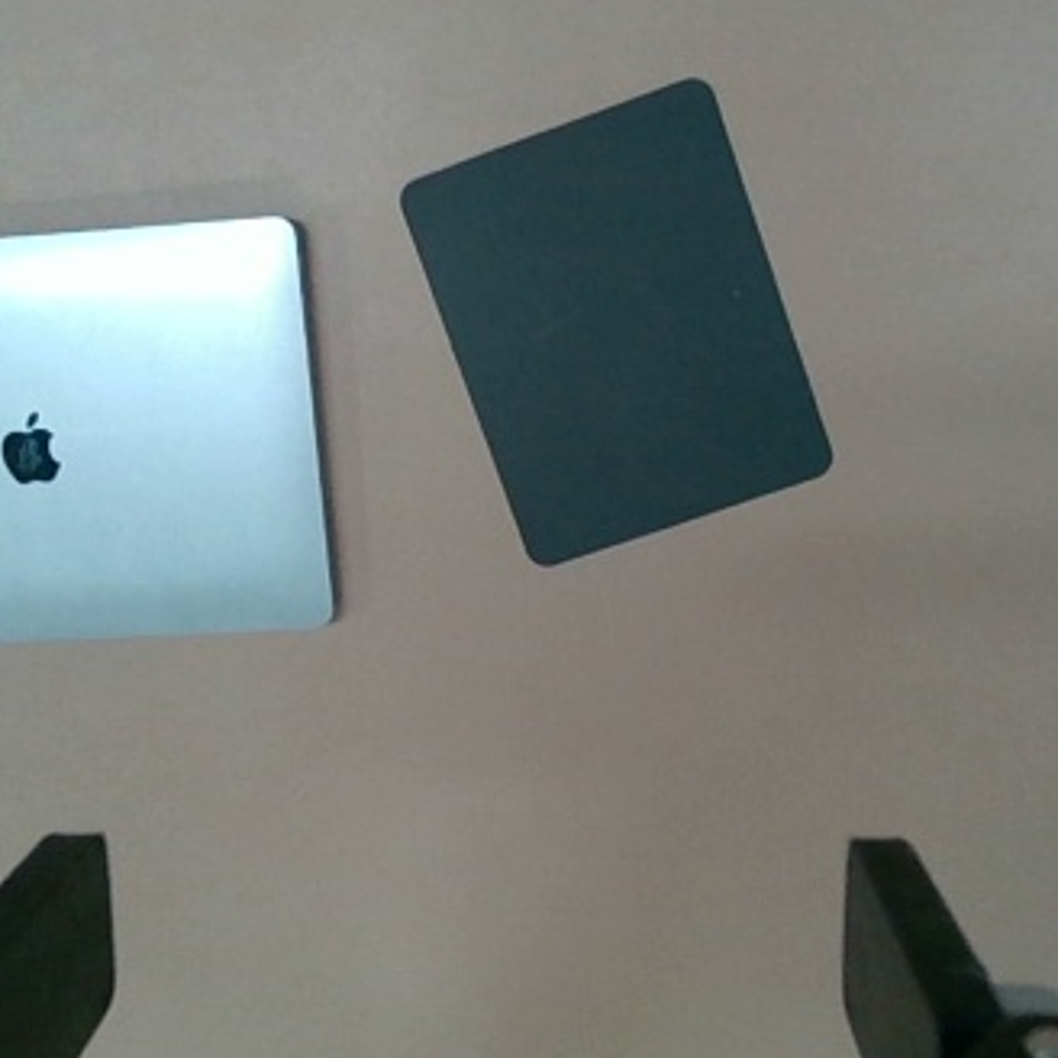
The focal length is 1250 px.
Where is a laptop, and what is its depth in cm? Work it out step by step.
Location: (24, 440)
Edge pixels: (11, 240), (42, 638)
Size in the image = sqrt((42 - 11)^2 + (638 - 240)^2) = 399 px
Physical size: about 20.9 cm
Depth = focal length * physical size / size in the image = 1250 * 20.9 / 399 = 65.5 cm
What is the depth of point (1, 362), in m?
0.640
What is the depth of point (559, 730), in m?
0.666
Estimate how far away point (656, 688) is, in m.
0.659
